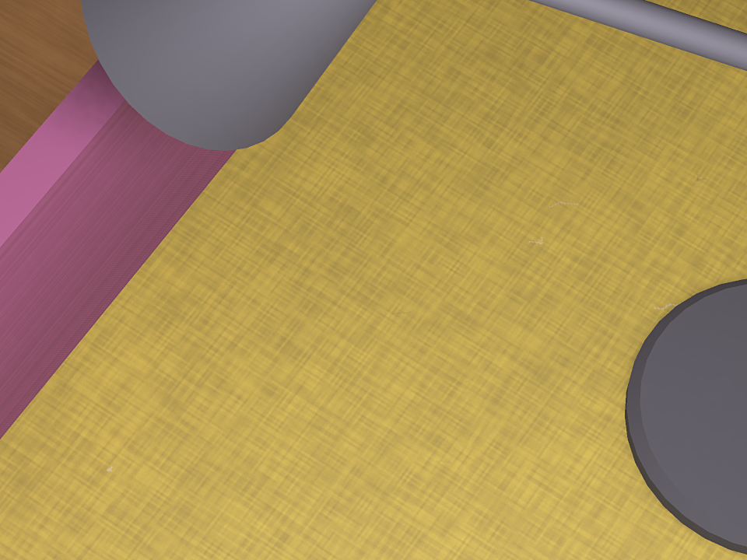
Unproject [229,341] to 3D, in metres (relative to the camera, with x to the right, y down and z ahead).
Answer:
(-0.063, 0.026, 1.109)

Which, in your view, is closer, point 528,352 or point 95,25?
point 95,25

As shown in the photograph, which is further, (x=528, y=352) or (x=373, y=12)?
(x=373, y=12)

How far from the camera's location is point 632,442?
1.079 m

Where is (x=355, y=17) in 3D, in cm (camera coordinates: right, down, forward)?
(-0.6, -8.7, 84.8)

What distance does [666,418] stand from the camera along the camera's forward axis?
107.7cm

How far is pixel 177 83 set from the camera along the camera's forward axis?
86.2 cm

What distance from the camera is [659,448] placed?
1071 millimetres

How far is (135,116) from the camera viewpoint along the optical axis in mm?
1024

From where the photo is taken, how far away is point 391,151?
3.790 feet

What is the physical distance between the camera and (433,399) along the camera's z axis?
109.9 cm

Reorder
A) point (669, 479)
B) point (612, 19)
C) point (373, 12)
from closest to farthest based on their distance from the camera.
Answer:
point (612, 19)
point (669, 479)
point (373, 12)

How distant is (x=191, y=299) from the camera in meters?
1.118

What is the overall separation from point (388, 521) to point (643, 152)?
215 millimetres

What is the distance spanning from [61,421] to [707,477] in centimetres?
27.4

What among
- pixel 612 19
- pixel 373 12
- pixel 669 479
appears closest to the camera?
pixel 612 19

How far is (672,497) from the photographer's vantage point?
106.4 centimetres

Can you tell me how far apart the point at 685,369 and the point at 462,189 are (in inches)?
5.31

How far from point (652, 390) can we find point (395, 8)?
9.08 inches

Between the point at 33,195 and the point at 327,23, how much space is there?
0.623ft

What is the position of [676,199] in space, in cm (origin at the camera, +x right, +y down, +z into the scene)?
(13.6, -3.6, 114.7)

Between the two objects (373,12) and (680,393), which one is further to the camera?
(373,12)

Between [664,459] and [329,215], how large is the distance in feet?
0.618
